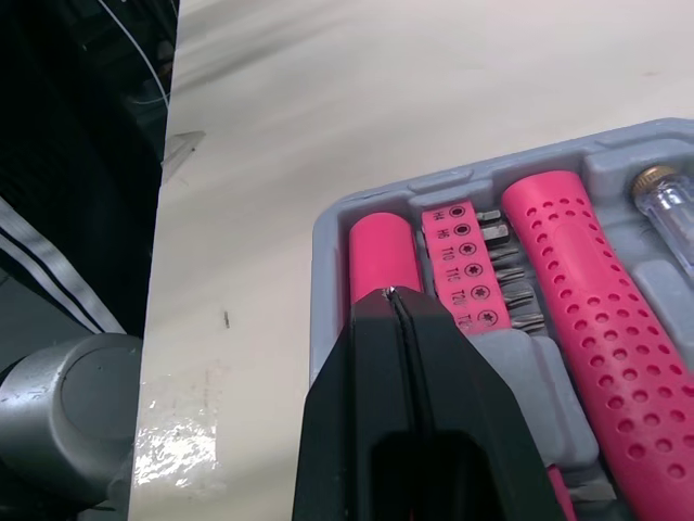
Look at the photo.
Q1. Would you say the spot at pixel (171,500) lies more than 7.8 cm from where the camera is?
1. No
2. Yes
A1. 2

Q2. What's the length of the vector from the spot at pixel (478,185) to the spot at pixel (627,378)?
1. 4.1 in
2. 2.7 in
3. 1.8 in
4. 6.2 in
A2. 2

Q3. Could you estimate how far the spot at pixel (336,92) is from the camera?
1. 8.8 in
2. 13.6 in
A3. 1

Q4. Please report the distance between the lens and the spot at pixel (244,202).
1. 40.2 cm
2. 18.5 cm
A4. 2

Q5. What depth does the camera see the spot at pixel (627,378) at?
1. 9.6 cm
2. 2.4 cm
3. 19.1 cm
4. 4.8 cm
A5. 1

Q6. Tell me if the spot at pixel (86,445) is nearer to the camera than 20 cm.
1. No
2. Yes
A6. 1

